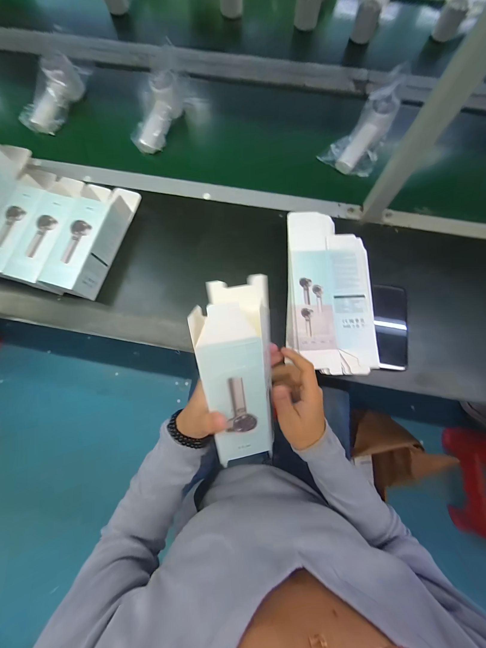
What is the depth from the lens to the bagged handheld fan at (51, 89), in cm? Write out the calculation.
Edge pixels: (65, 55), (37, 133)
Physical span parallel to the image plane ≈ 18.0 cm
Apparent span = √((65 − 37)² + (133 − 55)²) = 83 px
Focal length ≈ 230 px
Depth = focal length × physical span / apparent span = 230 × 18.0 / 83 = 49.9 cm
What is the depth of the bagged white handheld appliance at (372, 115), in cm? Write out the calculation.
Edge pixels: (409, 64), (324, 163)
Physical span parallel to the image plane ≈ 26.1 cm
Apparent span = √((409 − 324)² + (163 − 64)²) = 130 px
Depth = focal length × physical span / apparent span = 230 × 26.1 / 130 = 46.2 cm
